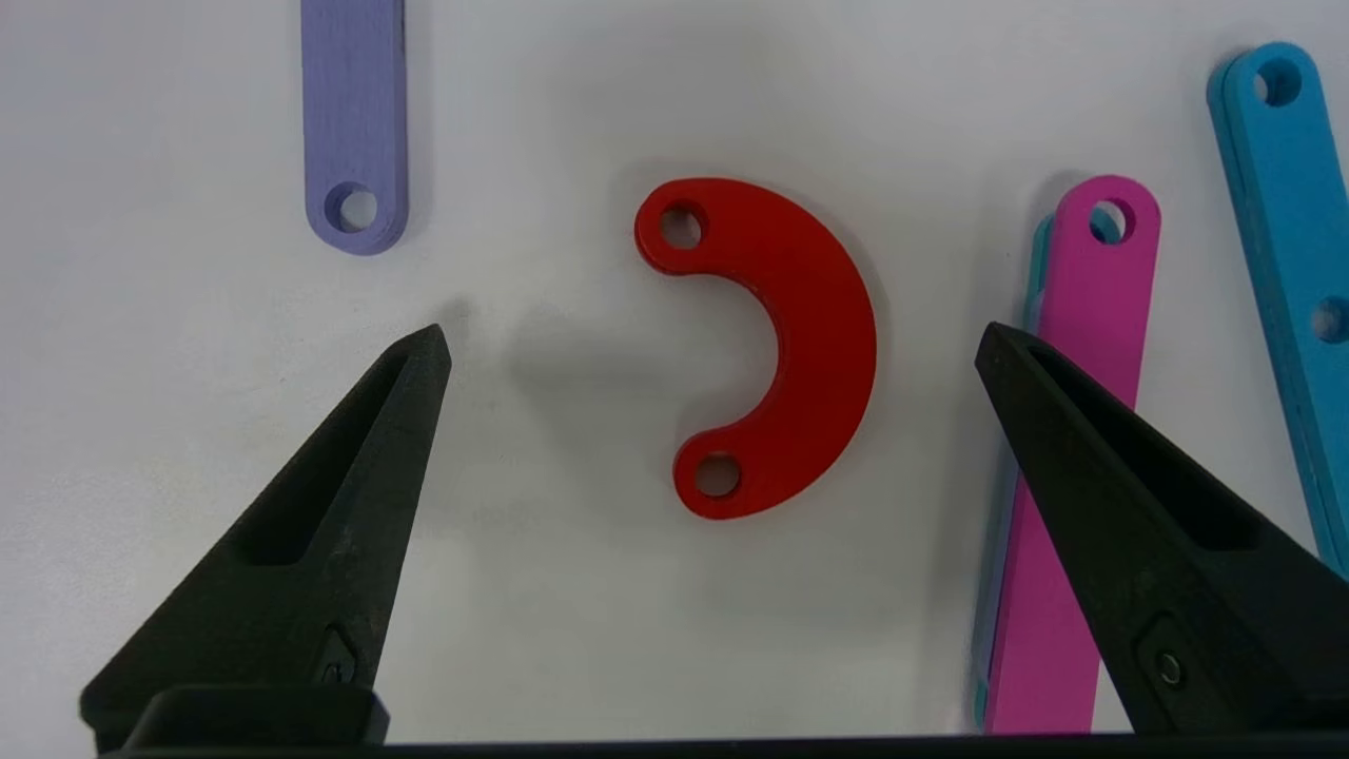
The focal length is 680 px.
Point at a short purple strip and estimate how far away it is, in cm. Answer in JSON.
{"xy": [355, 127], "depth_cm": 13.3}
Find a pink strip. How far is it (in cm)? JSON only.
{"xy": [1050, 605], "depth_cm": 13.2}
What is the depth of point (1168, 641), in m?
0.076
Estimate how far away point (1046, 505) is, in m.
0.101
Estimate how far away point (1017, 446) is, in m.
0.110
